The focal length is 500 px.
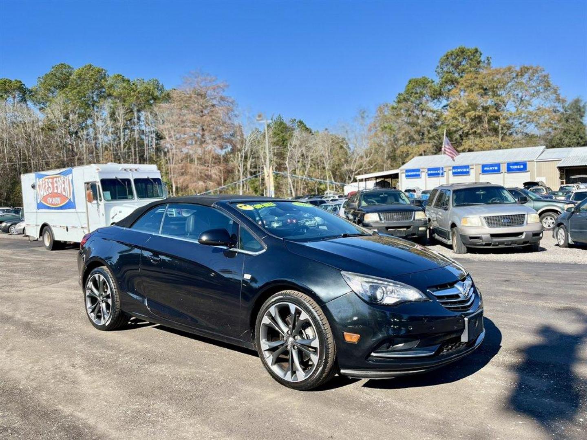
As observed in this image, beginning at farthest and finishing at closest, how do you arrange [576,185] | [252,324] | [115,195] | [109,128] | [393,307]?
1. [109,128]
2. [576,185]
3. [115,195]
4. [252,324]
5. [393,307]

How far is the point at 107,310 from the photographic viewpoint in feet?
18.7

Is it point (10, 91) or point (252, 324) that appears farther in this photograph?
point (10, 91)

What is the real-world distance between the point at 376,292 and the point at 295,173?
68.4m

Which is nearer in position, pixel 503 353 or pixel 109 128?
pixel 503 353

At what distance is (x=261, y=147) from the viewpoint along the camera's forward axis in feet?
221

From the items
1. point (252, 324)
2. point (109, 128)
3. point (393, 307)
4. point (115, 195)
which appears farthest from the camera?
point (109, 128)

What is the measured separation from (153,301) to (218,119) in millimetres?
52159

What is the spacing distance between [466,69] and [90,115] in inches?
2218

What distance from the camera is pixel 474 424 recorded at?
326cm

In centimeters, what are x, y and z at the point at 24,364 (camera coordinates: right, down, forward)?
(-253, 136, 473)

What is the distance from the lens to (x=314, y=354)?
3.76 metres

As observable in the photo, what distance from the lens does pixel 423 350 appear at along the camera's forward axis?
3.59 metres

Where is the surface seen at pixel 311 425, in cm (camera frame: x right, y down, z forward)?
(12, 135, 331)

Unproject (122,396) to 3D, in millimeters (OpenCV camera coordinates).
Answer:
(-1325, 1372, 3910)

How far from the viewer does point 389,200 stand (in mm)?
14891

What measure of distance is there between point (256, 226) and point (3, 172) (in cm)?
6201

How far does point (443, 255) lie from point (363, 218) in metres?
9.01

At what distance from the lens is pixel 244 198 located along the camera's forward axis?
5277 millimetres

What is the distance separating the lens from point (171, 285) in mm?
4820

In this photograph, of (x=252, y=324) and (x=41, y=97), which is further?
(x=41, y=97)

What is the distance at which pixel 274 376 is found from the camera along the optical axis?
400cm

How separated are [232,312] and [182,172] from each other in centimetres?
5234
